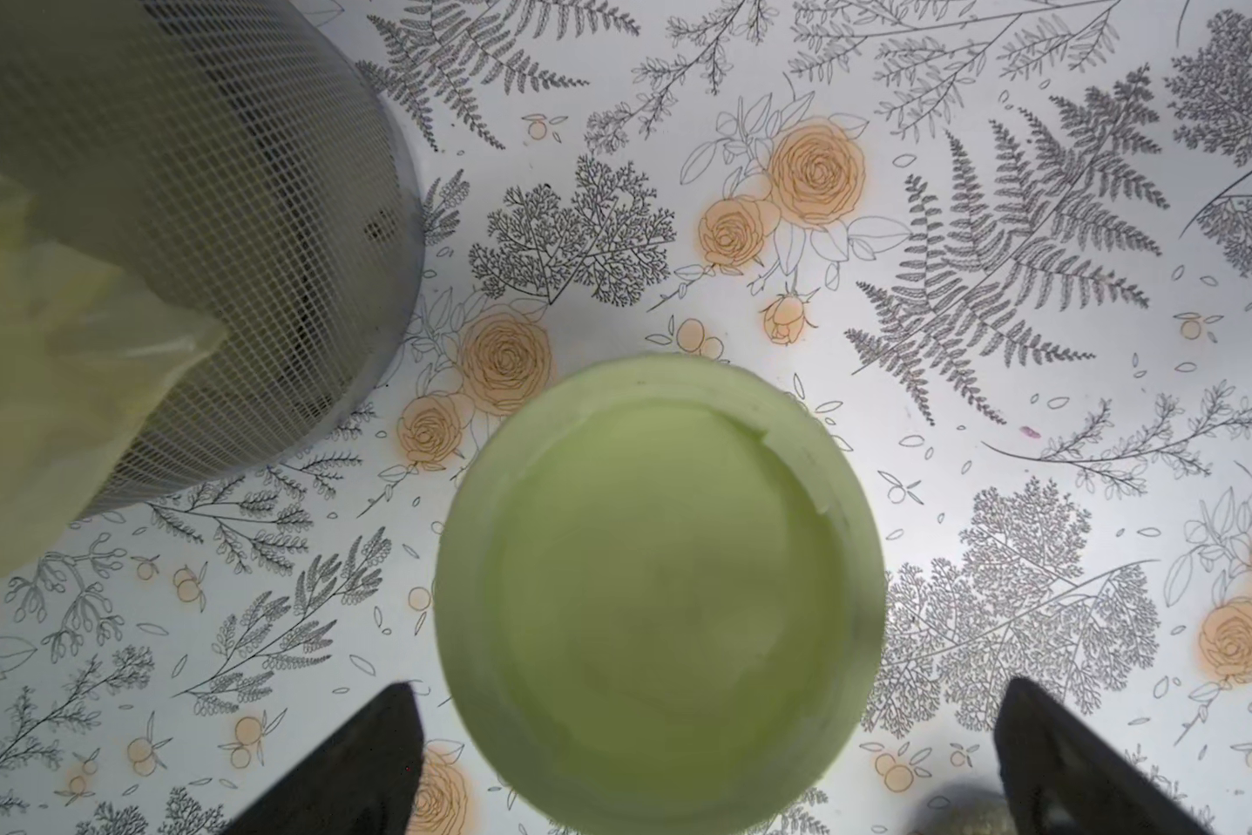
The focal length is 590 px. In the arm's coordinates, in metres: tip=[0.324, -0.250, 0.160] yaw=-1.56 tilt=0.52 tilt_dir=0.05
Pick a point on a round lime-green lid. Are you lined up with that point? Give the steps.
Round lime-green lid: at (659, 595)
Going straight down, the gripper lands at: (703, 673)
Gap right in the image: about -0.008 m
Gap up in the image: about 0.013 m
Image right, in the arm's axes = (cos(yaw), sin(yaw)) = (cos(-1.56), sin(-1.56)) = (0.011, -1.000)
Image up, in the arm's axes = (-sin(yaw), cos(yaw)) = (1.000, 0.011)
Move = gap right * image right + gap up * image up = -0.008 * (0.011, -1.000) + 0.013 * (1.000, 0.011) = (0.013, 0.008) m
Target = tip + move = (0.324, -0.250) + (0.013, 0.008) = (0.337, -0.242) m
Length of the move = sqrt(0.013^2 + 0.008^2) = 0.015 m
Lined up (within 0.02 m)? 0.015 < 0.02, so yes
